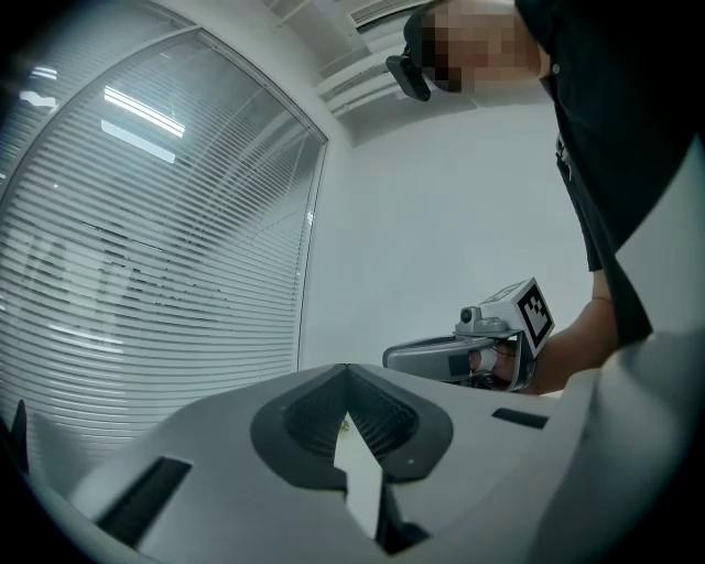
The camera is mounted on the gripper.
Relative to the camera, the surface at (344, 170) sits at a depth of 100.0 centimetres.
In camera coordinates, the surface at (308, 392) has a depth of 6.8 centimetres.
Comparing the surface at (251, 379) with the surface at (432, 181), the object at greater depth is the surface at (432, 181).
Looking at the surface at (226, 230) and the surface at (279, 209), the camera sits closer to the surface at (226, 230).
Looking through the camera, the surface at (442, 202) is about 71.1 centimetres away.
